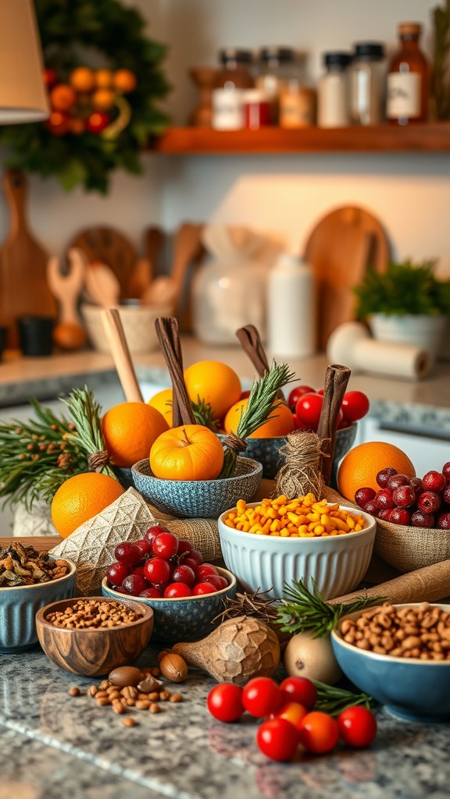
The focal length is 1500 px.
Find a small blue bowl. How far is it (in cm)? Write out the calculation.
Location: (183, 611)
Edge pixels: (103, 595), (223, 609)
Apparent span = sqrt((223 - 103)^2 + (609 - 595)^2) = 121 px
Real span ≈ 10.9 cm
Depth = focal length * real span / apparent span = 1500 * 10.9 / 121 = 135.1 cm
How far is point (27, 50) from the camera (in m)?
1.685
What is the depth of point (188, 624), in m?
1.343
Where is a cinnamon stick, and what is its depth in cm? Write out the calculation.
Location: (331, 414)
Edge pixels: (325, 484), (336, 363)
Apparent span = sqrt((336 - 325)^2 + (484 - 363)^2) = 121 px
Real span ≈ 12.2 cm
Depth = focal length * real span / apparent span = 1500 * 12.2 / 121 = 151.2 cm
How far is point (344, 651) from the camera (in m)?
1.232
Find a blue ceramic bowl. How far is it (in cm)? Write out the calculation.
Location: (275, 458)
Edge pixels: (222, 440), (351, 445)
Apparent span = sqrt((351 - 222)^2 + (445 - 440)^2) = 129 px
Real span ≈ 13.7 cm
Depth = focal length * real span / apparent span = 1500 * 13.7 / 129 = 159.3 cm
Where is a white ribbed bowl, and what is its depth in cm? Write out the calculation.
Location: (298, 559)
Edge pixels: (223, 559), (369, 559)
Apparent span = 369 - 223 = 146 px
Real span ≈ 13.3 cm
Depth = focal length * real span / apparent span = 1500 * 13.3 / 146 = 136.6 cm
